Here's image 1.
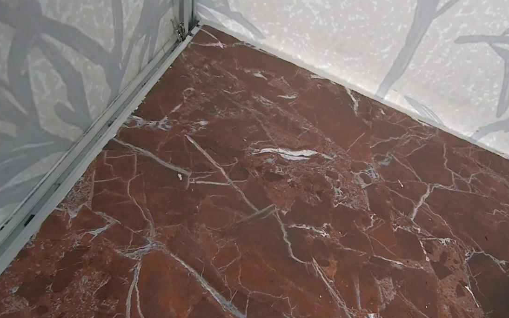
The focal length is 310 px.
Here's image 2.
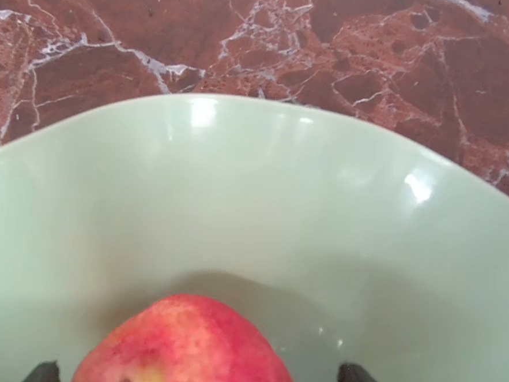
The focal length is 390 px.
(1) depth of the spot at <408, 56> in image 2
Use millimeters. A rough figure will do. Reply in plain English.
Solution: The spot at <408, 56> in image 2 sits 218 mm from the camera.
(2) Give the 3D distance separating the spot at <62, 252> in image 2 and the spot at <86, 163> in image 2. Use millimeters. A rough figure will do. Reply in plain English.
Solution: The segment joining the spot at <62, 252> in image 2 and the spot at <86, 163> in image 2 has a length of 24 mm.
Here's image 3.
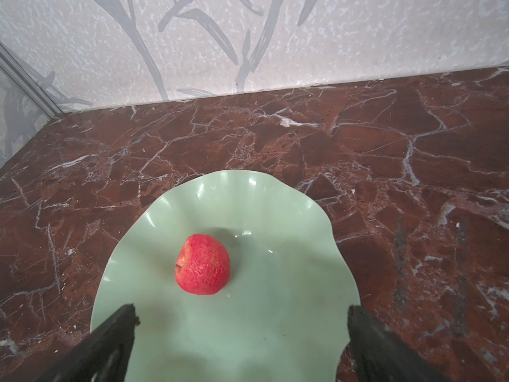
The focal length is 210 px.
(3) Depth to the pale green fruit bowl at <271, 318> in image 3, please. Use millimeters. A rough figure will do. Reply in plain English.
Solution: The pale green fruit bowl at <271, 318> in image 3 has a depth from the camera of 209 mm.
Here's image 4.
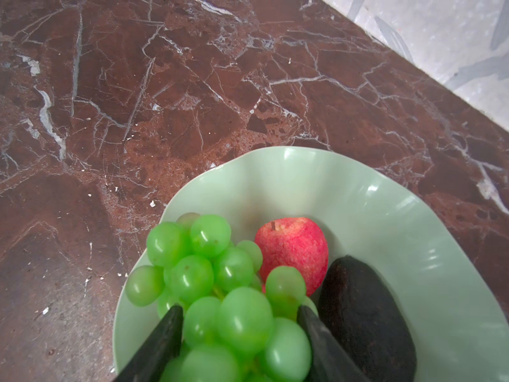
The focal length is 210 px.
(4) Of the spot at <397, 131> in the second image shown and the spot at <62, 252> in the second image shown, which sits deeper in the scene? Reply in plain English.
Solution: Of the spot at <397, 131> in the second image shown and the spot at <62, 252> in the second image shown, the one sitting further away is the spot at <397, 131> in the second image shown.
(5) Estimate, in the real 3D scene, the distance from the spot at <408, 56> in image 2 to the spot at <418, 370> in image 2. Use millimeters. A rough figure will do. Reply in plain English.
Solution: The distance of the spot at <408, 56> in image 2 from the spot at <418, 370> in image 2 is about 151 mm.
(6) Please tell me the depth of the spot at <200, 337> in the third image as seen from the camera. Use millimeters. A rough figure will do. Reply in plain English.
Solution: The range from the camera to the spot at <200, 337> in the third image is 209 mm.
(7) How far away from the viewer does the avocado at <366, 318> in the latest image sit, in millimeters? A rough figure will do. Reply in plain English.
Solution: The camera is separated from the avocado at <366, 318> in the latest image by 141 mm.
